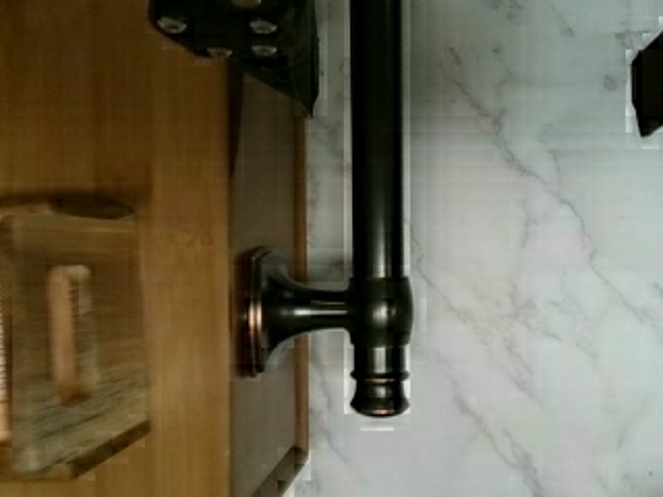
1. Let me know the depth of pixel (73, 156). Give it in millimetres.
Somewhere near 231 millimetres.
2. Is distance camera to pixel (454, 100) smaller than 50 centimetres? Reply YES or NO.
YES.
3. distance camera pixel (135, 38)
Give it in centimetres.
Estimated at 22.6 centimetres.
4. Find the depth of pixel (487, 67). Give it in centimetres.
Estimated at 32.6 centimetres.
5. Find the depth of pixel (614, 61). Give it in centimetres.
31.5 centimetres, roughly.
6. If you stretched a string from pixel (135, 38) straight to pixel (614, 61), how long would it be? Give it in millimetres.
Best guess: 228 millimetres.
